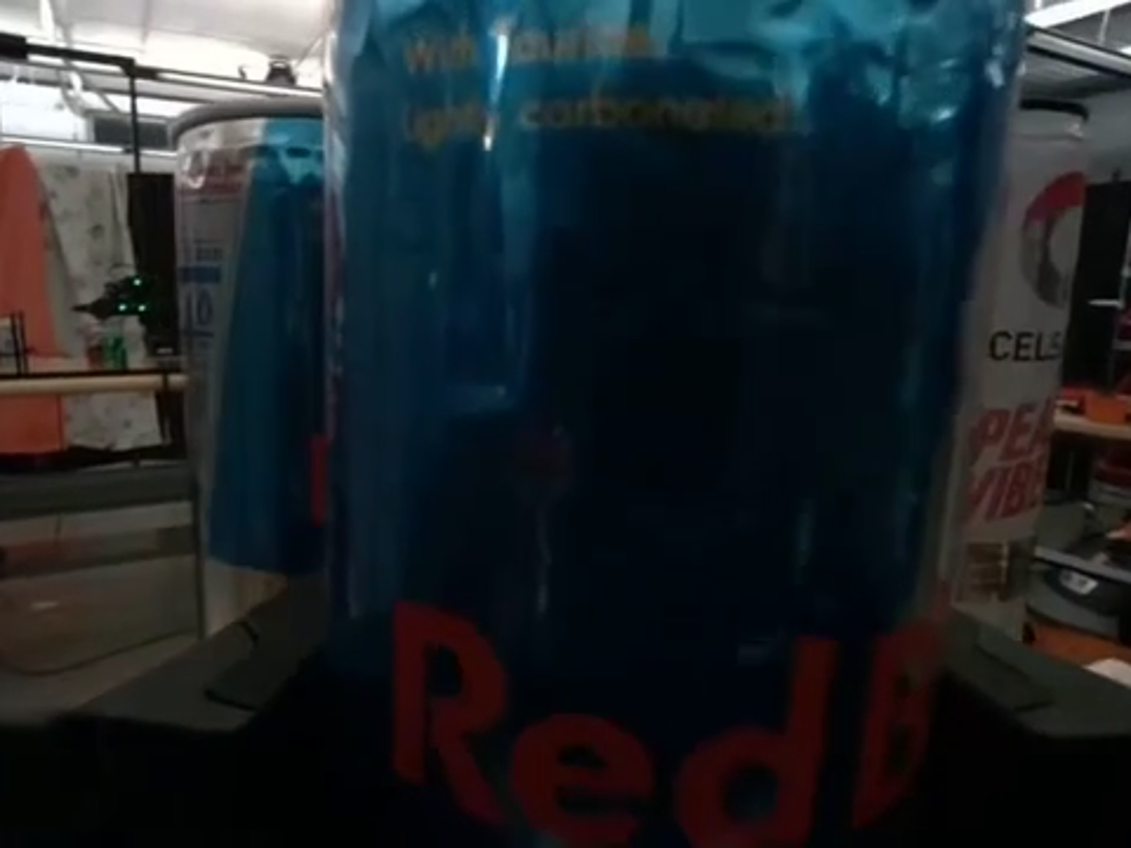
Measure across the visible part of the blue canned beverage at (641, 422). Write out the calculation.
Physical size: about 4.9 cm
Opposite edges: (336, 422), (949, 424)
Size in the image = sqrt((949 - 336)^2 + (424 - 422)^2) = 613 px
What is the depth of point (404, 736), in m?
0.065
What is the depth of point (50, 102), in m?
3.572
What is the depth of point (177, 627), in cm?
245.3
